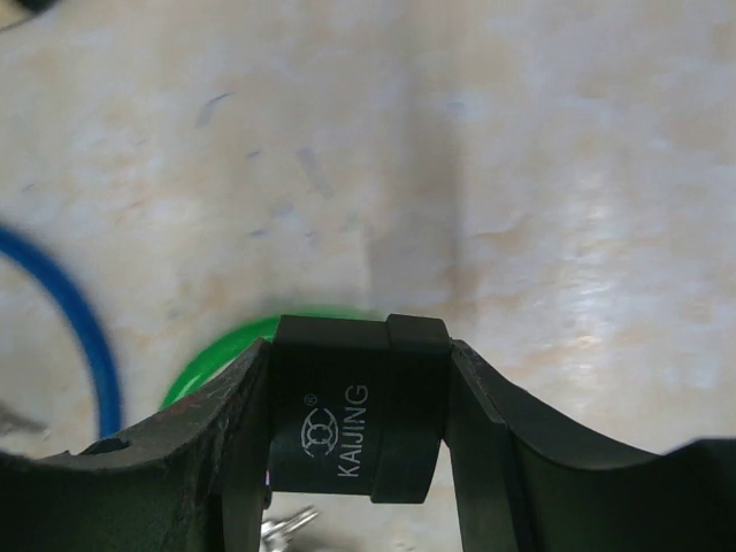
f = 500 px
depth at the spot at pixel 186,192: 235mm
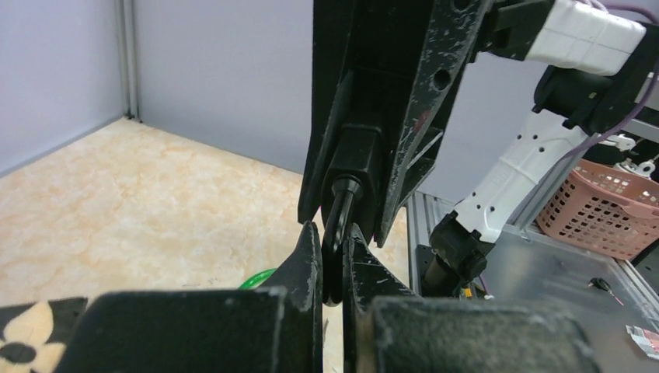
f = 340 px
depth at the spot at pixel 350,141: 153mm
